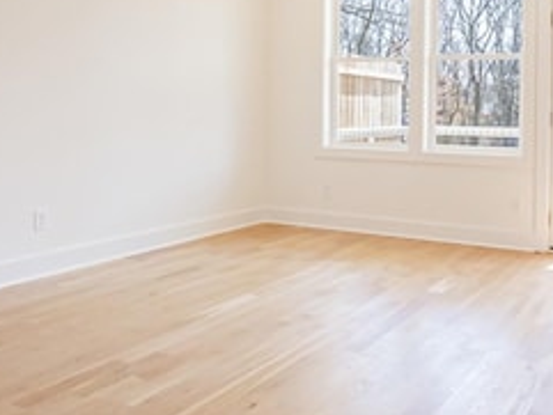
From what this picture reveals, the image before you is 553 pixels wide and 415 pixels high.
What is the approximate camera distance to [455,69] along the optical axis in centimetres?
536

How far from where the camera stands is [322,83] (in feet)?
19.7

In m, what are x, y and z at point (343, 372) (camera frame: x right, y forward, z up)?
(0.30, 2.80, -0.68)

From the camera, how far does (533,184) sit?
4951 mm

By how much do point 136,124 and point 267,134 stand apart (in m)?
1.68

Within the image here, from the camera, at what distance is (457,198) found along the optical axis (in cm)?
536

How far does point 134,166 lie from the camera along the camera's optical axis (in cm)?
506

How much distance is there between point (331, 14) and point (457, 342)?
3.79 meters

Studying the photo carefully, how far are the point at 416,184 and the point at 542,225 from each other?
45.2 inches

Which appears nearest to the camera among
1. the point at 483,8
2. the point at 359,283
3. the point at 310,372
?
the point at 310,372

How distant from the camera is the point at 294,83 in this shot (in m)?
6.17

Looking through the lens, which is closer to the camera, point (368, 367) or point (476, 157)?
point (368, 367)

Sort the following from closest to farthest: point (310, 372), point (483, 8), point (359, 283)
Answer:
point (310, 372)
point (359, 283)
point (483, 8)

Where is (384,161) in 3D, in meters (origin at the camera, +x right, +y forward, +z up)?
(1.00, 5.73, 0.43)

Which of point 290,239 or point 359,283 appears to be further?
point 290,239

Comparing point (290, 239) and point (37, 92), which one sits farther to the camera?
point (290, 239)

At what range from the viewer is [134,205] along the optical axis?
201 inches

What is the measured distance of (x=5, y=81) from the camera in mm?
4132

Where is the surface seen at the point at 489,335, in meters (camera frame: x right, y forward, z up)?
(1.08, 3.18, -0.63)

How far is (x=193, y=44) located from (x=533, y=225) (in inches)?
125

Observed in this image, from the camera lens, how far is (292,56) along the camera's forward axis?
20.2 ft

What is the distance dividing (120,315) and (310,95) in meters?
3.15

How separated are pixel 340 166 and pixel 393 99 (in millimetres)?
795
